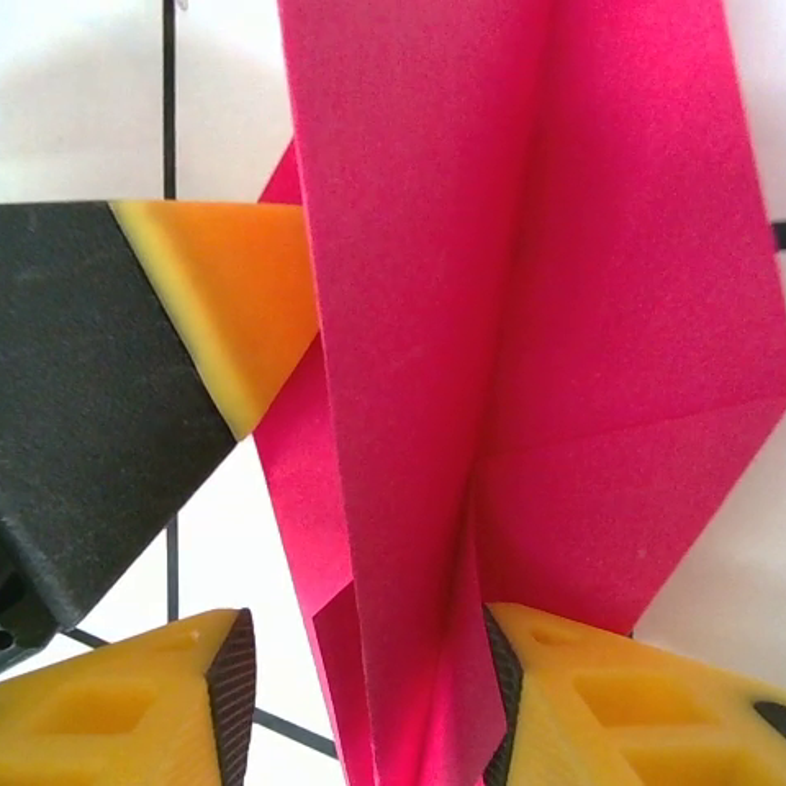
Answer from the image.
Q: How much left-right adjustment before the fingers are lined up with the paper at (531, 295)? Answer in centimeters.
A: Right by 2.6cm.
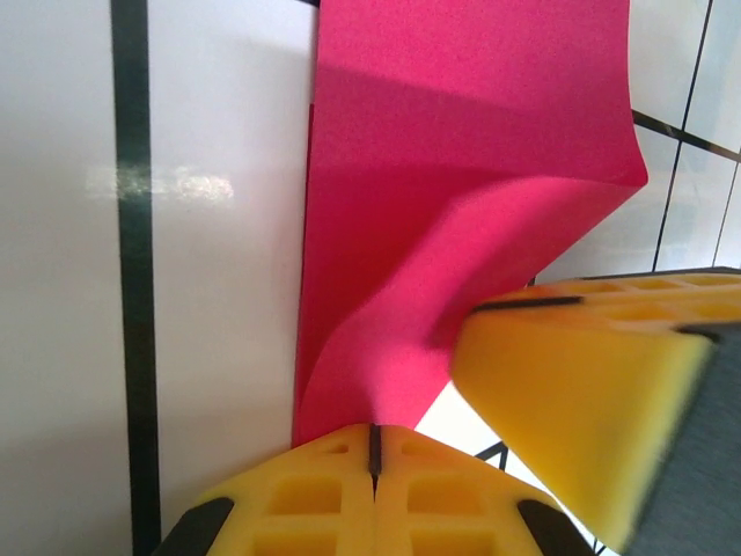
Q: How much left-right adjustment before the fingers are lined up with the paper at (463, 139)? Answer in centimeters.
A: Right by 1.8cm.
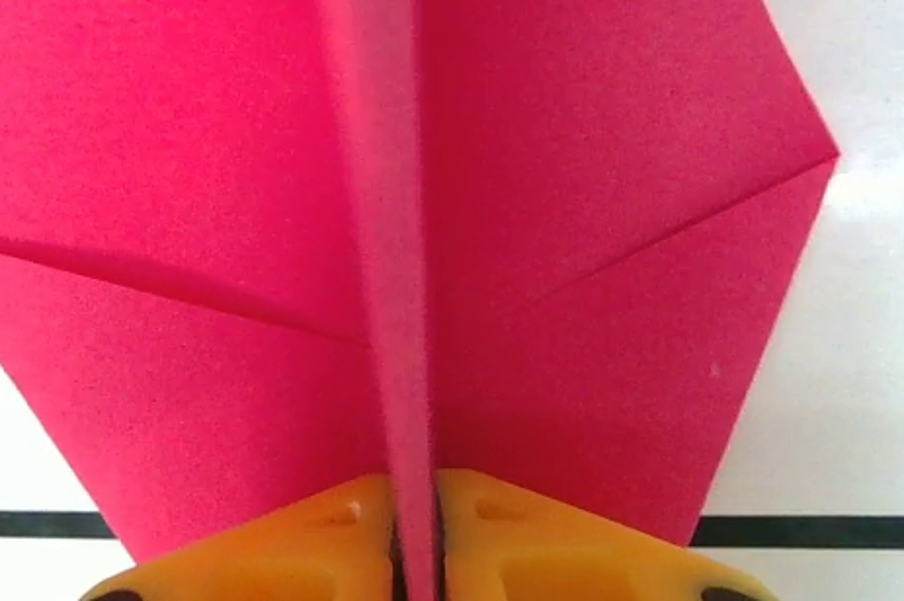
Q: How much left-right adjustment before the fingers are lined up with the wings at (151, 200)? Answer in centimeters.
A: Left by 3.1cm.
